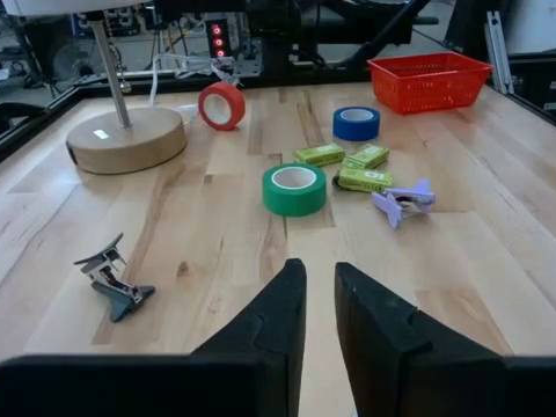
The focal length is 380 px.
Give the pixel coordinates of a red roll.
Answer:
(221, 105)

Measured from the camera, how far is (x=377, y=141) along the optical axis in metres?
0.521

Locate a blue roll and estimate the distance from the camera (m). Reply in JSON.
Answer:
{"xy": [355, 124], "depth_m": 0.517}

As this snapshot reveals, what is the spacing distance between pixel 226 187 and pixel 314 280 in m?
0.181

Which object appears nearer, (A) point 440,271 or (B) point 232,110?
(A) point 440,271

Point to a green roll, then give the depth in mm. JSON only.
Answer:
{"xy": [294, 188], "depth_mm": 388}

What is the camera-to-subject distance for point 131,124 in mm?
525

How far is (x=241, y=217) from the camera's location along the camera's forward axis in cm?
40.0

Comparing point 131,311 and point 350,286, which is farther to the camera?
point 131,311

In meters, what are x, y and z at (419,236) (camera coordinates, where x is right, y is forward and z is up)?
(0.137, 0.358, -0.027)

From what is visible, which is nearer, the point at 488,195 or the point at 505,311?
the point at 505,311

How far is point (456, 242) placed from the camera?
349 millimetres

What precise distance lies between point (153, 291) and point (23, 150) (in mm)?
388

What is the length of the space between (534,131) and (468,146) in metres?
0.112

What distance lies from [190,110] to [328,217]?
0.359 m

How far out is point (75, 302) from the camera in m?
0.314

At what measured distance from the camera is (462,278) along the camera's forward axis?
312 mm

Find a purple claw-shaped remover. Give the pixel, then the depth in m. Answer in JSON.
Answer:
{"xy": [399, 198], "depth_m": 0.388}

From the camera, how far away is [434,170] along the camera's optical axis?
452mm

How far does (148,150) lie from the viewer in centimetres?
48.6

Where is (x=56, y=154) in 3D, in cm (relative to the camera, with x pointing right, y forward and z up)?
(-31.5, 53.7, 7.7)
